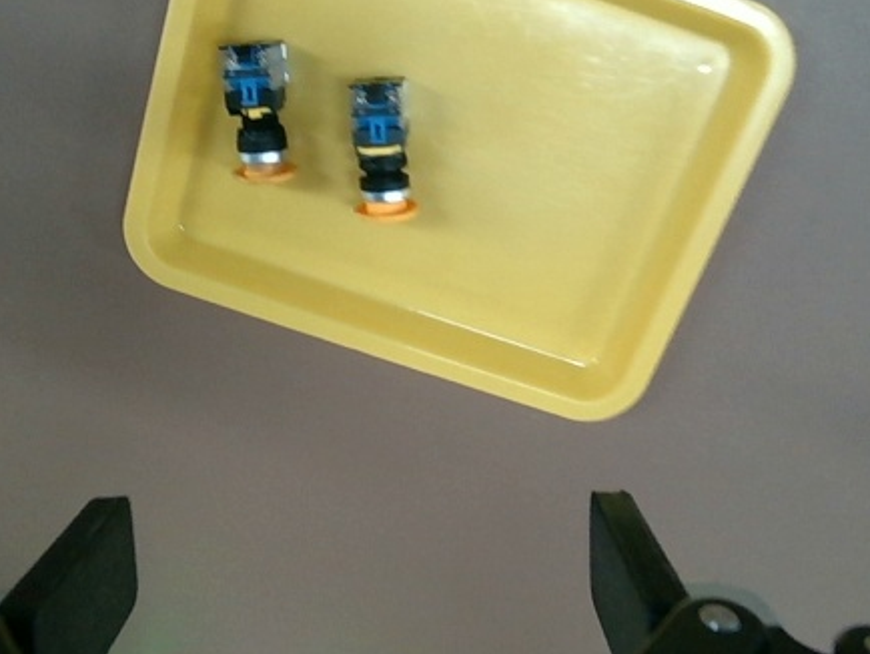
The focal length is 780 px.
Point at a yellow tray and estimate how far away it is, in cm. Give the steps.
Location: (598, 91)
Endpoints: (162, 42), (719, 228)
Size in the image = √((719 − 162)² + (228 − 42)²) = 587 px
Actual size ≈ 33.0 cm
Depth = focal length × actual size ÷ size in the image = 780 × 33.0 ÷ 587 = 43.9 cm
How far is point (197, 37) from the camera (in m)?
0.43
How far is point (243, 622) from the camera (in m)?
0.58
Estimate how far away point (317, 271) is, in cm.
49.5
